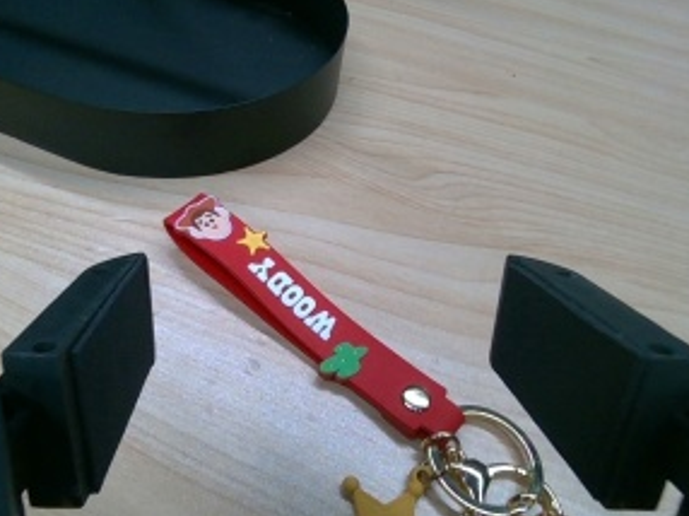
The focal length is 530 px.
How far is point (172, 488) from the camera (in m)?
0.13
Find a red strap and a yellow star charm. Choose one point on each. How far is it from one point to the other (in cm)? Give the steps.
Red strap: pixel (222, 244), depth: about 16.3 cm
Yellow star charm: pixel (254, 239), depth: about 16.5 cm
Gap across the image: about 1.0 cm
Depth gap = 16.5 - 16.3 = 0.2 cm
Distance = sqrt(gap across the image^2 + depth gap^2) = sqrt(1.0^2 + 0.2^2) = 1.0 cm
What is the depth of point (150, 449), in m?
0.14
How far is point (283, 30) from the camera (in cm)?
27.0
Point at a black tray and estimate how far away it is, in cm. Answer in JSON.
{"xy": [160, 78], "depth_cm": 23.8}
